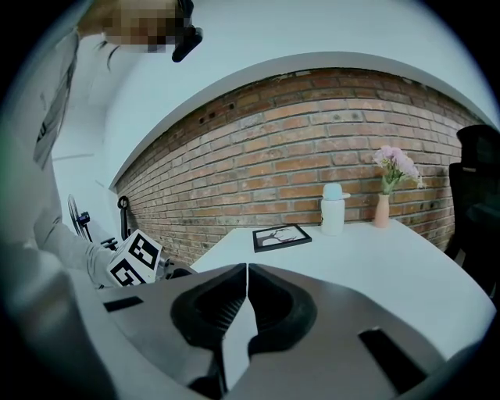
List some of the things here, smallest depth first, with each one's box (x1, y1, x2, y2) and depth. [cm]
white bottle: [321, 184, 350, 236], 34.9 cm
black picture frame: [252, 224, 312, 252], 38.4 cm

